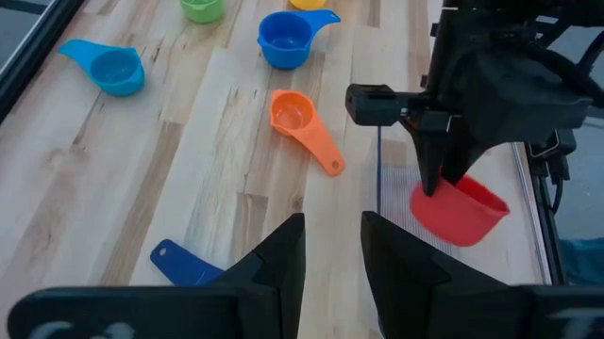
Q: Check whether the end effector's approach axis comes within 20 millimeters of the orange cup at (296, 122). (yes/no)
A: no
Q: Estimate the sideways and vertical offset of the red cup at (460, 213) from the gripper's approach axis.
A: 129 millimeters to the right, 72 millimeters down
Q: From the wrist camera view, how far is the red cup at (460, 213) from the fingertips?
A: 210 millimeters
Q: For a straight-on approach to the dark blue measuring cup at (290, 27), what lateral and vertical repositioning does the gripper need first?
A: 35 millimeters to the left, 107 millimeters up
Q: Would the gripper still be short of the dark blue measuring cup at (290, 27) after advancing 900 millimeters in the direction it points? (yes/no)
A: no
